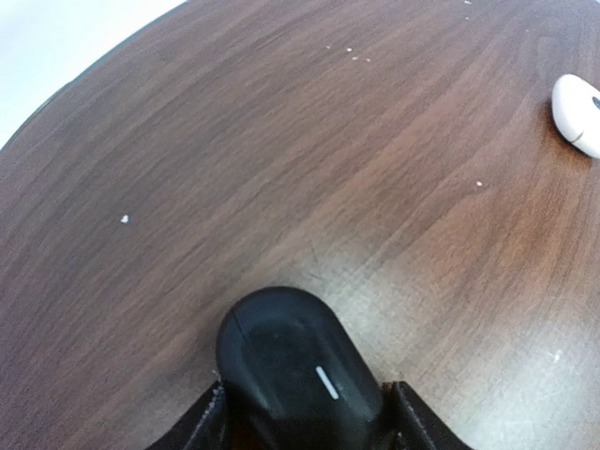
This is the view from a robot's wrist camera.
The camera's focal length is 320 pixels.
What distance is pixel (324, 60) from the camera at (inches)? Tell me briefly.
From where the picture was taken, pixel (324, 60) is about 6.0 inches away.
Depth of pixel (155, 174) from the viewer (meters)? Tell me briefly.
In this image, the depth of pixel (155, 174) is roughly 0.128 meters.
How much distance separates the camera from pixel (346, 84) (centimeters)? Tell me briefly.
Relative to the camera, pixel (346, 84) sits at a depth of 14.4 centimeters.
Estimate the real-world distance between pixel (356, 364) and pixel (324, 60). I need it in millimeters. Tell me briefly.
The straight-line distance between pixel (356, 364) and pixel (324, 60) is 146 millimeters.
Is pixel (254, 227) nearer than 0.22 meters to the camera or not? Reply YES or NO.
YES
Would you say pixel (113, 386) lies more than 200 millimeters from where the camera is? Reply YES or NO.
NO
